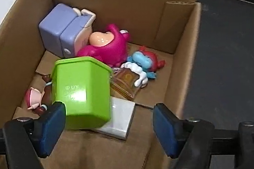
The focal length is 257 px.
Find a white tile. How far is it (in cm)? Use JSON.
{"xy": [118, 117], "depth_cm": 23.6}
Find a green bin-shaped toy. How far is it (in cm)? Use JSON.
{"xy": [84, 95], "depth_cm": 20.5}
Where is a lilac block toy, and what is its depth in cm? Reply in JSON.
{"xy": [63, 30], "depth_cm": 26.0}
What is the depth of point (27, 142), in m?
0.079
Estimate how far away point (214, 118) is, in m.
0.266
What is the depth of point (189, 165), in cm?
6.4
